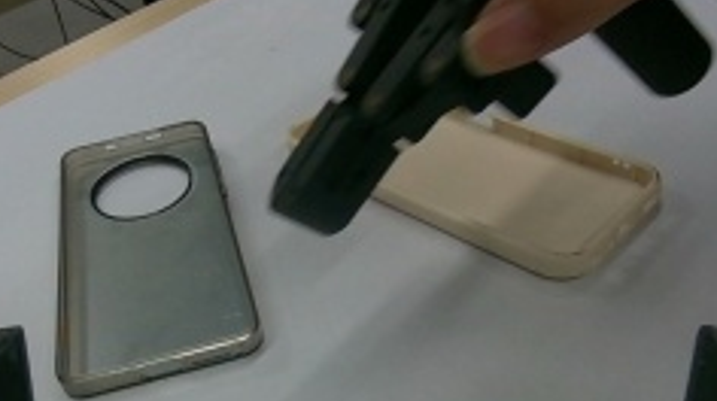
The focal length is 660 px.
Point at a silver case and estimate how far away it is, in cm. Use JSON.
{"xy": [159, 317], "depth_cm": 27.4}
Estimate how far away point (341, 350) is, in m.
0.25
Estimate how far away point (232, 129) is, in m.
0.38
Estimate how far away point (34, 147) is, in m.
0.39
